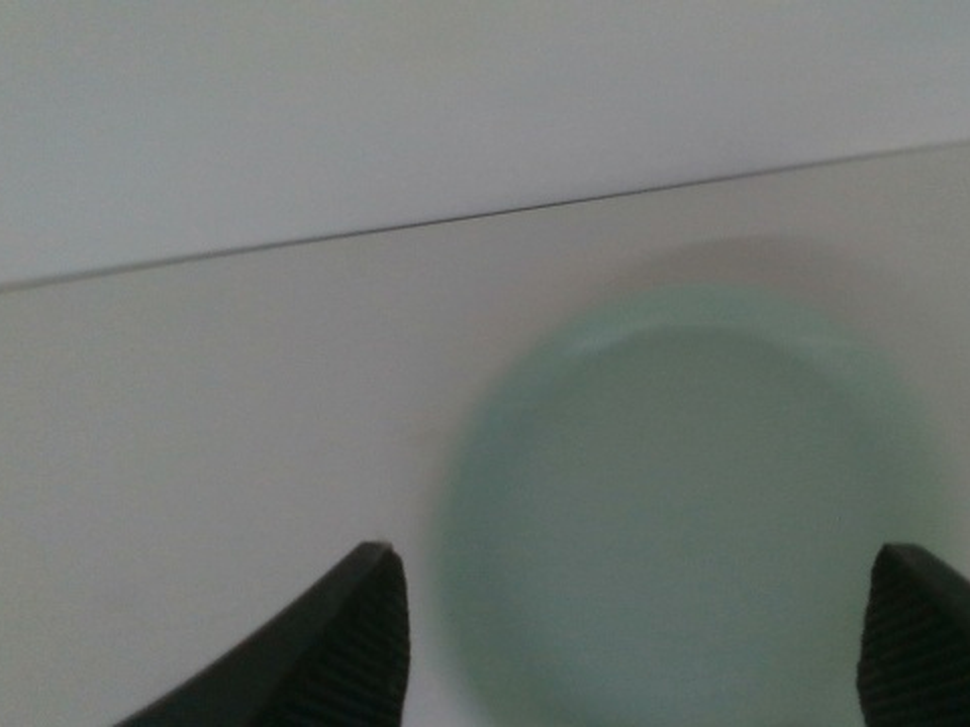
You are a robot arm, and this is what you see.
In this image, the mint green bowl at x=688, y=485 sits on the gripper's right.
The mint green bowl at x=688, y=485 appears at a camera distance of 14.1 inches.
